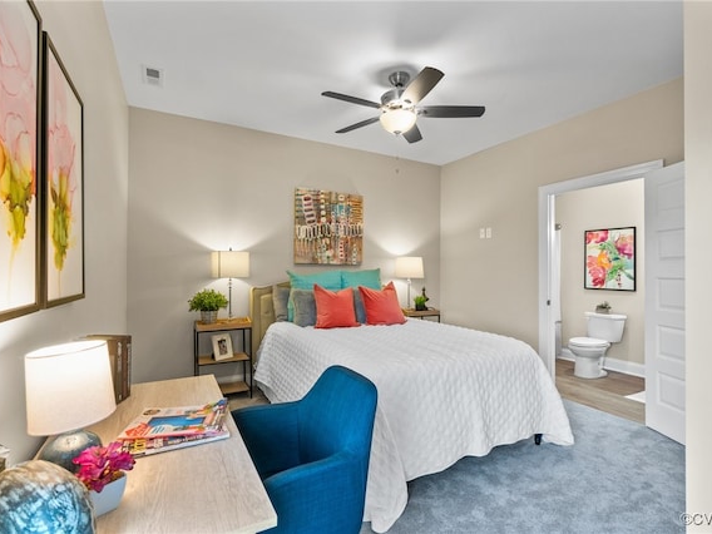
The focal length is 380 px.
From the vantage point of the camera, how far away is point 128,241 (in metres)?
3.41

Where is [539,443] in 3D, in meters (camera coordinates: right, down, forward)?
(1.26, 1.21, 2.60)

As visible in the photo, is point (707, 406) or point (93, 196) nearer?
point (707, 406)

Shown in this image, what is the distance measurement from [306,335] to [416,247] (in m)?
2.49

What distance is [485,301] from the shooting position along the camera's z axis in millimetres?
4498

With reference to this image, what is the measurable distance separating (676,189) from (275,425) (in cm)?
316

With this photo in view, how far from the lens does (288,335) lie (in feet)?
10.0

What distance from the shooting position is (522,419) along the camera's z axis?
2397mm

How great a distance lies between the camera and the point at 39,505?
0.61m

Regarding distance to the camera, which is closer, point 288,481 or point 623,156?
point 288,481

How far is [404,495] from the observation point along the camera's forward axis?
1.85m

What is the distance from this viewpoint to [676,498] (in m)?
2.01

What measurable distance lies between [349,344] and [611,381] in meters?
3.35

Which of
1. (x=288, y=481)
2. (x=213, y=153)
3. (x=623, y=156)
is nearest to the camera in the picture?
(x=288, y=481)

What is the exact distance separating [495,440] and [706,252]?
59.0 inches

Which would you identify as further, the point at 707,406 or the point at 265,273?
the point at 265,273

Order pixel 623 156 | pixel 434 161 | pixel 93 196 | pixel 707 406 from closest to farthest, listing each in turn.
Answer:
pixel 707 406 < pixel 93 196 < pixel 623 156 < pixel 434 161

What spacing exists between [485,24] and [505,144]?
2.23 meters

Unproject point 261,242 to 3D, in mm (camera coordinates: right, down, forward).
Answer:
(-997, -258, 3996)

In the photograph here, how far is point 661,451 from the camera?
2.54m

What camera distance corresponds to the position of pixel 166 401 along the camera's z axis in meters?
1.50

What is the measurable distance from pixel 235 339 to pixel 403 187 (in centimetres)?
275

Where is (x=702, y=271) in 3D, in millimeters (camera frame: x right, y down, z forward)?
(1225, 16, 1332)
